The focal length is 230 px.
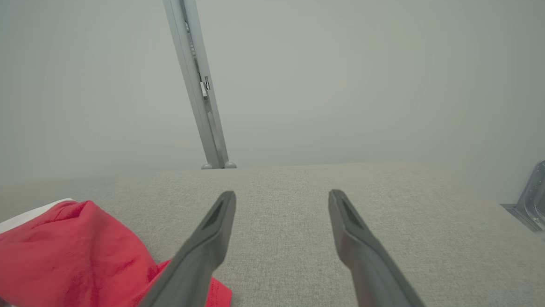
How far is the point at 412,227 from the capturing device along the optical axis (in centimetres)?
25.4

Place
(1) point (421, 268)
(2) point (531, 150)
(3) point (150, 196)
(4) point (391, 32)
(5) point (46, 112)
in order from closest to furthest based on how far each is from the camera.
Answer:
(1) point (421, 268)
(3) point (150, 196)
(4) point (391, 32)
(2) point (531, 150)
(5) point (46, 112)

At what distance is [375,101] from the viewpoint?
630mm

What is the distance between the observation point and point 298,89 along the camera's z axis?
641mm

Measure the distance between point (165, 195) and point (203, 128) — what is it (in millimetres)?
381

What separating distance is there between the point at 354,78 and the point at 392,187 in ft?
1.225

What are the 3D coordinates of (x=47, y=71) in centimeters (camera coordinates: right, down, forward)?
(-65.0, -23.7, 68.3)

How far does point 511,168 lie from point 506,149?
0.075 meters

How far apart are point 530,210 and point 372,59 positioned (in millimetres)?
654

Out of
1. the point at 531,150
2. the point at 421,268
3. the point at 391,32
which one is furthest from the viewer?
the point at 531,150

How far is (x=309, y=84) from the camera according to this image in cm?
63.3

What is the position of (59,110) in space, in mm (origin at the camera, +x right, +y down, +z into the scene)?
(-663, -133, 732)

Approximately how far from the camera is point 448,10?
0.528 m

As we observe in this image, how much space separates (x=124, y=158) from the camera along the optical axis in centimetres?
78.5

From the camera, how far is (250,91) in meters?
0.658

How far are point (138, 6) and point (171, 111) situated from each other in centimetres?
25.9

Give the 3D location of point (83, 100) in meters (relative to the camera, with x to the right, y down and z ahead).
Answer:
(-0.566, -0.157, 0.710)

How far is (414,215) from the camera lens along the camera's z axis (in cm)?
27.4

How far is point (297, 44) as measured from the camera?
0.598m

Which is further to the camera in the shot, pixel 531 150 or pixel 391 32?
pixel 531 150

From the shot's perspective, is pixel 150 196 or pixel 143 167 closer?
pixel 150 196

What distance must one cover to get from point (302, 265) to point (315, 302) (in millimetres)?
39
